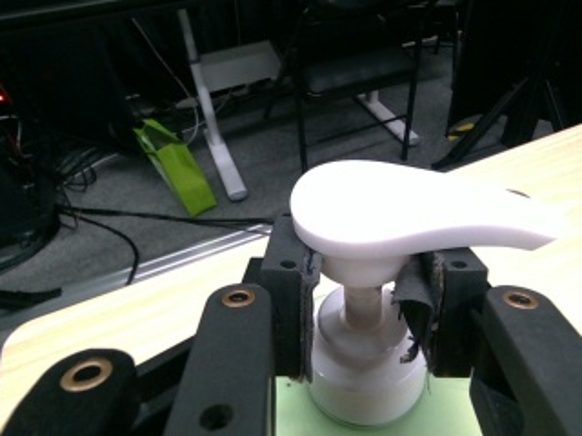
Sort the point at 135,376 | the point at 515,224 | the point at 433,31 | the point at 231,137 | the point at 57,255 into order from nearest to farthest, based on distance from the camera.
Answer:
the point at 135,376, the point at 515,224, the point at 57,255, the point at 231,137, the point at 433,31

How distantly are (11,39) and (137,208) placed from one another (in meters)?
0.793

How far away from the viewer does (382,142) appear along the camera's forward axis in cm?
162.4

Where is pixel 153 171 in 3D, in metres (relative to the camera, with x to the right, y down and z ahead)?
(-0.561, -0.191, 1.676)

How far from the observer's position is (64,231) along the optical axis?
1.471 metres

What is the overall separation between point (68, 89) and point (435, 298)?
5.937 ft

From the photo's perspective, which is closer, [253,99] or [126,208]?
[126,208]

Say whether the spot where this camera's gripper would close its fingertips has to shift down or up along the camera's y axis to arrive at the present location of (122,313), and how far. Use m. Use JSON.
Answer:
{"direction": "down", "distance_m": 0.086}

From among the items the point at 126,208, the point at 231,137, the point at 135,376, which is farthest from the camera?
the point at 231,137

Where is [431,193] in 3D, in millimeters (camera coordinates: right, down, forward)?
(33, -6, 91)

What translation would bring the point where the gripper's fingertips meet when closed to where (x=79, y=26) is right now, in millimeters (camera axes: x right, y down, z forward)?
(-434, -387, 696)

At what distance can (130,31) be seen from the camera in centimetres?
168.5

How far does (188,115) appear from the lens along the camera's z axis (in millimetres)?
1987

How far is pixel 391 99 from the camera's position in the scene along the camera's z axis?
1896mm

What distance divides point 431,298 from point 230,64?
161.8 cm

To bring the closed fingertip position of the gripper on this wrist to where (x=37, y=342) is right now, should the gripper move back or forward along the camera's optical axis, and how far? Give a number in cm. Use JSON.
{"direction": "forward", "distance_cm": 27.6}

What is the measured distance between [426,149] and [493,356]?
5.343 feet

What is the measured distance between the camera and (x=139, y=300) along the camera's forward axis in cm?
40.9

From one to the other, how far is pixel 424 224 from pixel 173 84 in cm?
202.6

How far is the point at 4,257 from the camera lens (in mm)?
1391

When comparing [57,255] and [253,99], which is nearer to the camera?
[57,255]

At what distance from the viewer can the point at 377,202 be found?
0.298 ft

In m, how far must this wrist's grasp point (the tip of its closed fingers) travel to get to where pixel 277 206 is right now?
1.331

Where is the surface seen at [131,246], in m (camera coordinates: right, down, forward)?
(-0.533, 0.095, 1.375)

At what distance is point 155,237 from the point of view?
4.591 feet

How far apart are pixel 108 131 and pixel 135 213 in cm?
37.1

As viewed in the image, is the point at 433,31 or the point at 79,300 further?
the point at 433,31
